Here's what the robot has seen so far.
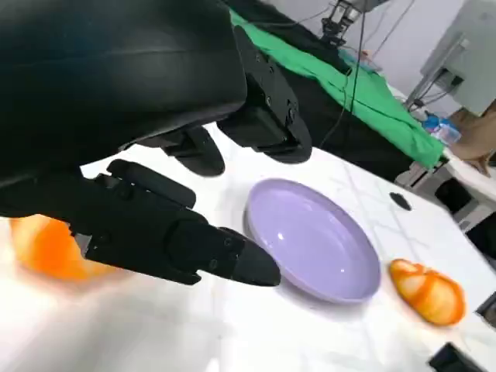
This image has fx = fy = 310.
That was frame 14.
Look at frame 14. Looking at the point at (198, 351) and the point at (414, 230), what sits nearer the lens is the point at (198, 351).
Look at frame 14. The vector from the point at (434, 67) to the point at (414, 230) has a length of 102.0 centimeters.
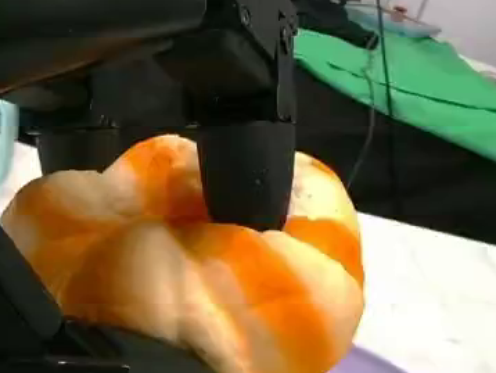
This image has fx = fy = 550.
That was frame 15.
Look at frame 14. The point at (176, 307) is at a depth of 25.9 centimeters.
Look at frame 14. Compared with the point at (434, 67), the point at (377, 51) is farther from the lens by 63.7 centimeters.
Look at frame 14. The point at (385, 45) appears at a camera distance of 191.2 centimeters.
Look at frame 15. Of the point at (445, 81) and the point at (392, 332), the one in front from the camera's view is the point at (392, 332).
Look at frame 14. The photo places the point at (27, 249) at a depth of 21.1 centimeters.
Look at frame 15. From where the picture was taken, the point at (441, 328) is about 41.2 centimeters away.
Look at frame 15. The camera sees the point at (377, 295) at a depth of 42.5 centimeters.
